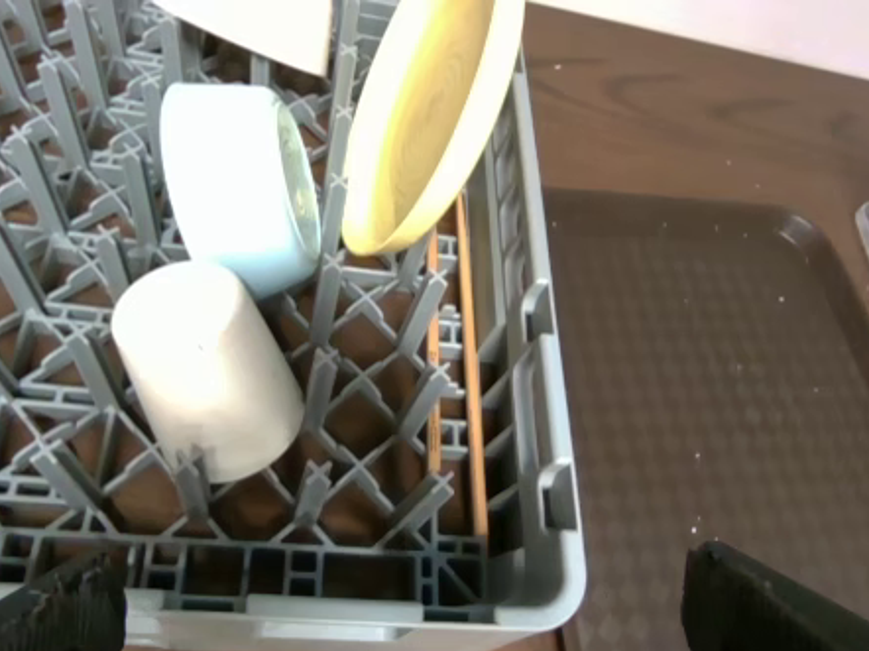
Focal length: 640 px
How far does the camera sit from the yellow plate at (x=437, y=85) (cm)? Just the number.
36.4
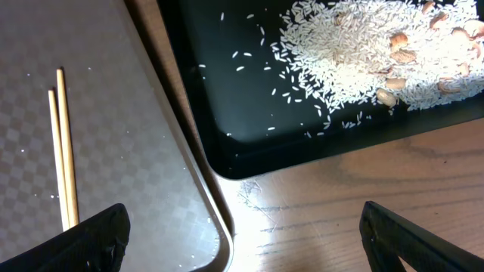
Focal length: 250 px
How far does the camera sit from the black tray at (x=236, y=108) (cm)? Just the number.
23.5
